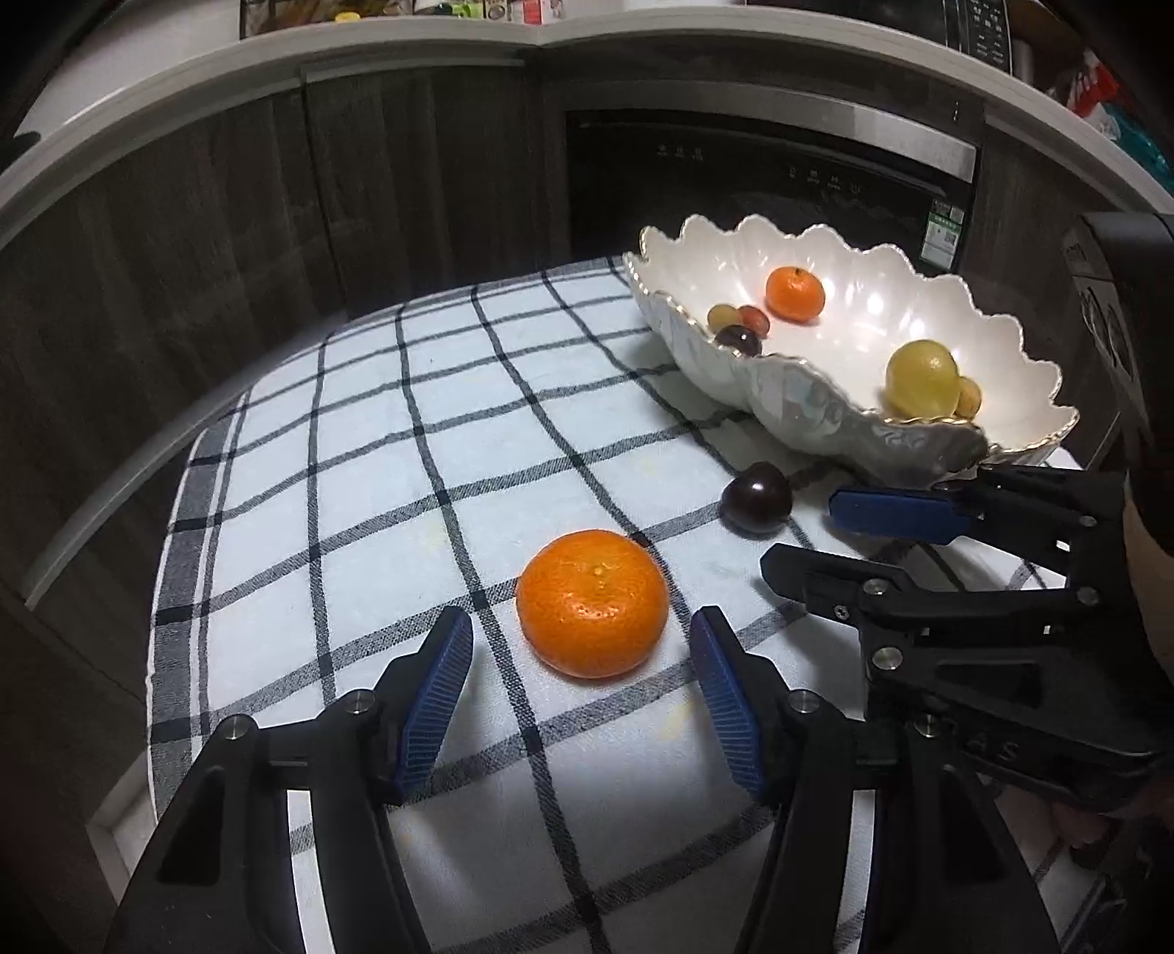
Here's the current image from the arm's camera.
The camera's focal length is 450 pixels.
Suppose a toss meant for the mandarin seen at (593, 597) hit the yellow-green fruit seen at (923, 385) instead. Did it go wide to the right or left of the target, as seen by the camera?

Right

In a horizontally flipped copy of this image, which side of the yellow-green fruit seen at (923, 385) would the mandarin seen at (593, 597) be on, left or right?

Right

